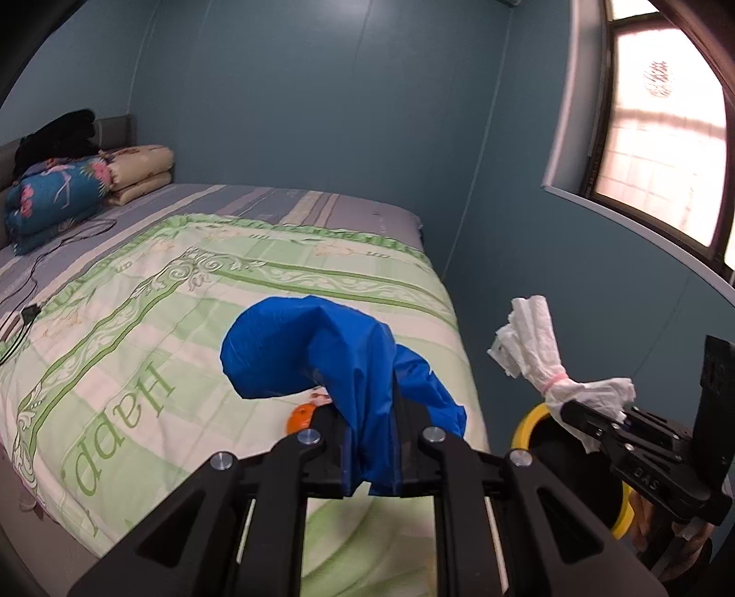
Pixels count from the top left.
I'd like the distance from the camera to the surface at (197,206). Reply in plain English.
About 1114 millimeters from the camera.
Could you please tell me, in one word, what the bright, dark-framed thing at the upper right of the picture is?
Window
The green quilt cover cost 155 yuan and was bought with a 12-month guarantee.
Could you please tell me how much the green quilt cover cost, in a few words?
155 yuan
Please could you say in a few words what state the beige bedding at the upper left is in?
Folded and stacked
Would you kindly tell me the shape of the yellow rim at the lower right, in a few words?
Round, like a ring
